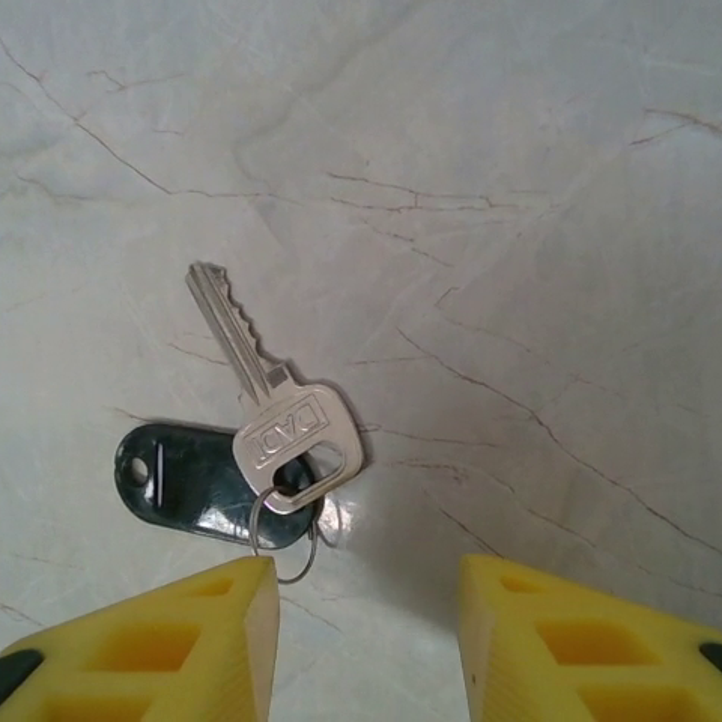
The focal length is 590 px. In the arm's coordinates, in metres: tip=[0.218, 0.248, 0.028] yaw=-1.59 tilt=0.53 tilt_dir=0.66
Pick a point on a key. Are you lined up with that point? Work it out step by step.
Key: at (297, 417)
Where the gripper would land: (398, 546)
Gap right in the picture ~ -0.020 m
Gap up in the picture ~ 0.024 m
Picture right, in the arm's axes = (cos(yaw), sin(yaw)) = (cos(-1.59), sin(-1.59)) = (-0.019, -1.000)
Picture up, in the arm's axes = (-sin(yaw), cos(yaw)) = (1.000, -0.019)
Move = gap right * picture right + gap up * picture up = -0.020 * (-0.019, -1.000) + 0.024 * (1.000, -0.019) = (0.024, 0.020) m
Target = tip + move = (0.218, 0.248) + (0.024, 0.020) = (0.242, 0.268) m
Length of the move = sqrt(0.024**2 + 0.020**2) = 0.031 m
Lined up (within 0.02 m)? 0.031 >= 0.02, so no
